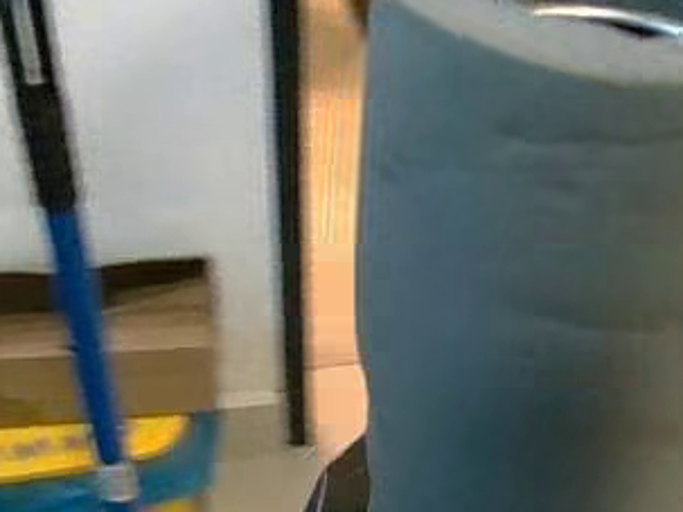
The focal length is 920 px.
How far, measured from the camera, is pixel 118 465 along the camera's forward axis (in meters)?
0.600

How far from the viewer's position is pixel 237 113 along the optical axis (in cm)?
90.7

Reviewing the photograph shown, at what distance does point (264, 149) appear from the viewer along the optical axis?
938 mm

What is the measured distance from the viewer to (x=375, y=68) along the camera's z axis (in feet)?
0.194

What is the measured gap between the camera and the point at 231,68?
0.882 metres

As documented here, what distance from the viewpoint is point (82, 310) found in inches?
20.61
